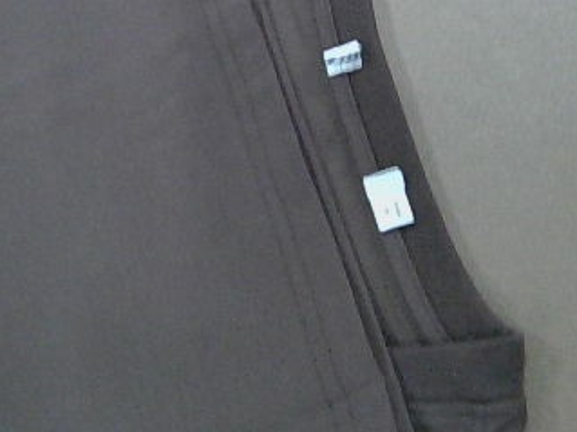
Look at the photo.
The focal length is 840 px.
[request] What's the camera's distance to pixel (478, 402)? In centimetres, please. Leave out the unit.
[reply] 26.8
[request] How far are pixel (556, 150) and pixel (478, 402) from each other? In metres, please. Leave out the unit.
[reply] 0.083
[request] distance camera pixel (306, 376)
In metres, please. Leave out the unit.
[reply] 0.288
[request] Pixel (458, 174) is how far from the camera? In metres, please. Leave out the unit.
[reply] 0.282
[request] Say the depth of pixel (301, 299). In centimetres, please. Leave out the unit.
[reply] 29.3
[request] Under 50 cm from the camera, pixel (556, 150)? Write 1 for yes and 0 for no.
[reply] 1
